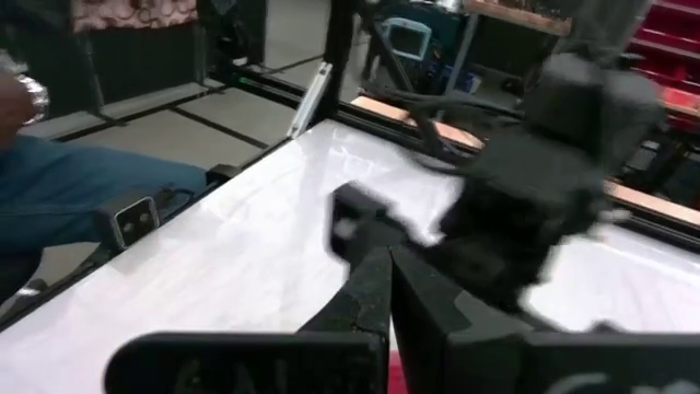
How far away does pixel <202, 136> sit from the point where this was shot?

2.27 m

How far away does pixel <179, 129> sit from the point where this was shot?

2.29 m

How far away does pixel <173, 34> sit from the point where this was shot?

2.52 m

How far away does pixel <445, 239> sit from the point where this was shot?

0.20 m

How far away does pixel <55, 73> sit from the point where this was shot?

2.02 m

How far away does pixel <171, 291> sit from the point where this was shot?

0.32 m

